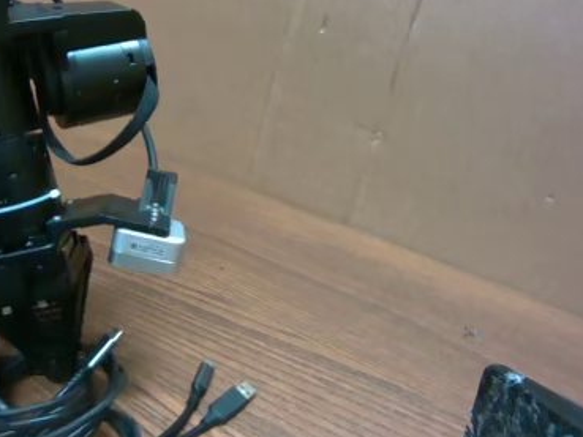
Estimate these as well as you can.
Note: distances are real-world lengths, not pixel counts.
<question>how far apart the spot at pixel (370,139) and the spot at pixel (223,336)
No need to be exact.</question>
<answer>That's roughly 33cm.</answer>
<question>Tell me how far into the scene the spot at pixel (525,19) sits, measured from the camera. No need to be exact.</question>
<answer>54cm.</answer>
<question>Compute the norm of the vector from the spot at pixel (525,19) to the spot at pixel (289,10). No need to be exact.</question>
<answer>26cm</answer>
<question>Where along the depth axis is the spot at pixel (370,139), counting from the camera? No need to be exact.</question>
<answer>63cm, roughly.</answer>
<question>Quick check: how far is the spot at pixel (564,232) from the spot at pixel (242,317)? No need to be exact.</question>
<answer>Estimated: 36cm.</answer>
